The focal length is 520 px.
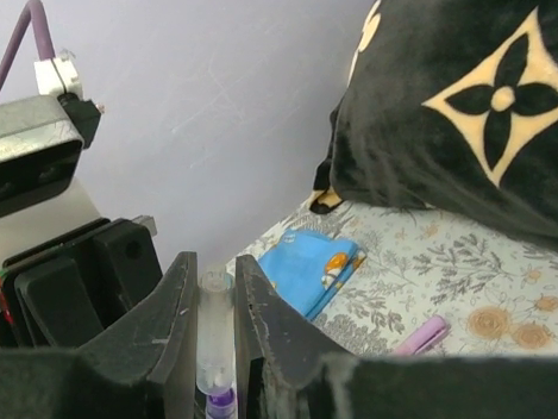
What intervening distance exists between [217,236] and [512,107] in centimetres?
51.1

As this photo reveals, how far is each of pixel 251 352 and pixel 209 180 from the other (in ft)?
2.465

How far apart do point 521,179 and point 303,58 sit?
431 mm

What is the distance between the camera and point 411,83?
0.565 meters

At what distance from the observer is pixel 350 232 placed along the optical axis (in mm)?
736

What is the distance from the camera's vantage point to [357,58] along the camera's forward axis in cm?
67.0

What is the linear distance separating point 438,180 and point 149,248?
0.434 meters

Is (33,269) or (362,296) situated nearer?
(33,269)

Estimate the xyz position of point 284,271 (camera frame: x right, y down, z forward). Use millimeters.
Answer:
(6, 85, 711)

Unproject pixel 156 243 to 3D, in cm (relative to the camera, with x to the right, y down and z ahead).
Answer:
(-19.9, 5.5, 81.9)

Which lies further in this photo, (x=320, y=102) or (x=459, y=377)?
(x=320, y=102)

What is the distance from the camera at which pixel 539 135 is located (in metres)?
0.469

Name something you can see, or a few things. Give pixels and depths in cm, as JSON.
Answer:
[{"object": "lilac cap", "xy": [419, 336], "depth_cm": 53.8}]

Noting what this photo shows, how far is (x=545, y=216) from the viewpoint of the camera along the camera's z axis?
50.0 centimetres

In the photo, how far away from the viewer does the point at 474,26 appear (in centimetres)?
51.9

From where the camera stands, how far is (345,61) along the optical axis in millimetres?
859

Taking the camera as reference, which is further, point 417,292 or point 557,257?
point 417,292

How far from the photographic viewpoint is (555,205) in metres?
0.486
